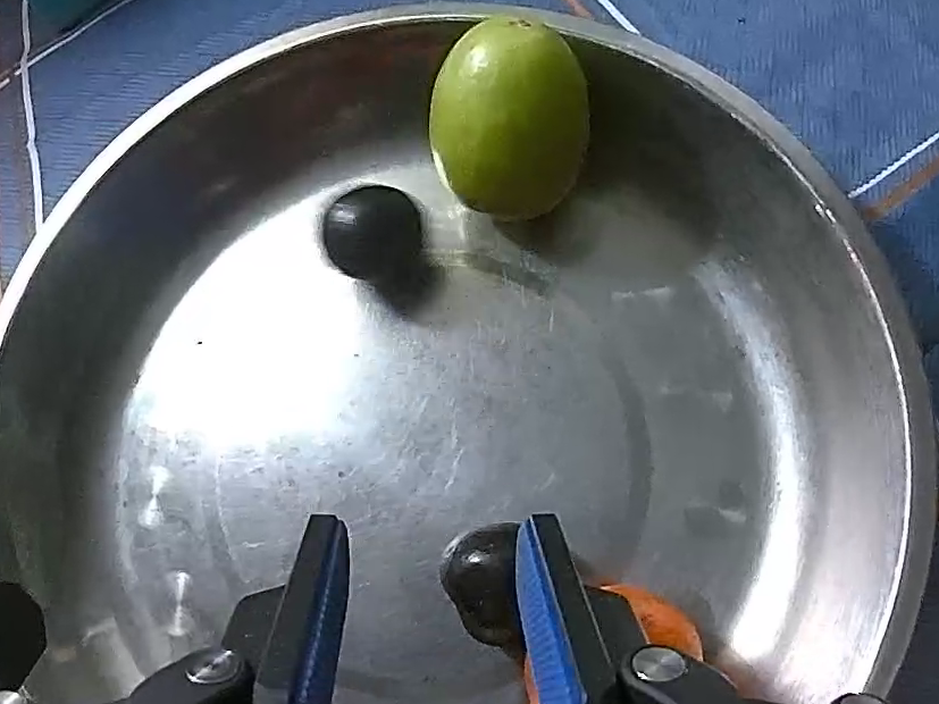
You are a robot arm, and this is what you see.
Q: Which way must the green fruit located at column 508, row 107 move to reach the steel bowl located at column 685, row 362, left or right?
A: right
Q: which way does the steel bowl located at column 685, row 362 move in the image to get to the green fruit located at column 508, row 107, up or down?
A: up
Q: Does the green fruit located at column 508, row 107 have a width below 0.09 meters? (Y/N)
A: Y
